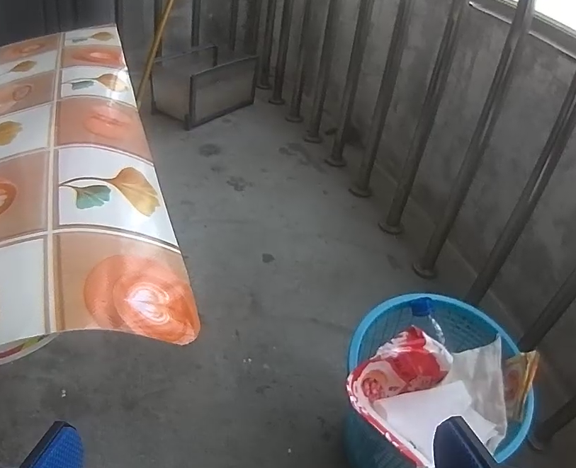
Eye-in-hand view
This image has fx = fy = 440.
(1) From where this photo was taken, how far away is the spot at pixel (173, 402)?
A. 108.4 cm
B. 61.4 cm
Solution: B
(2) what depth is the spot at pixel (533, 269) at
A. 136.3 cm
B. 237.8 cm
C. 415.2 cm
D. 78.1 cm
Solution: D
(3) Of the two, the spot at pixel (82, 406) and the spot at pixel (49, 322), which is closest to the camera?
A. the spot at pixel (82, 406)
B. the spot at pixel (49, 322)
Solution: B
(4) From the camera, how far is the spot at pixel (75, 350)?
A. 100.3 cm
B. 65.5 cm
Solution: B
(5) Which sits closer to the camera, the spot at pixel (274, 187) or the spot at pixel (27, 282), in this frame?
A. the spot at pixel (274, 187)
B. the spot at pixel (27, 282)
Solution: B
